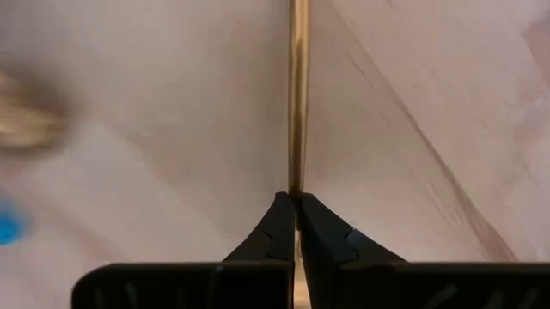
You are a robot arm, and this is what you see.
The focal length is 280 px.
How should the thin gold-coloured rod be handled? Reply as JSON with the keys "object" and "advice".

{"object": "thin gold-coloured rod", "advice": "Move it slowly and keep it steady, since something this narrow can easily twist or slip."}

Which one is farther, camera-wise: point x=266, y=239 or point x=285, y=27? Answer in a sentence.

Point x=285, y=27 is further away.

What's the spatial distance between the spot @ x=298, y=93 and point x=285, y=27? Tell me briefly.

About 0.9 inches, straight-line.

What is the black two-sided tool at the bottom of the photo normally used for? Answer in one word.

Gripping

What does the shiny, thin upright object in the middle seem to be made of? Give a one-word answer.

Metal

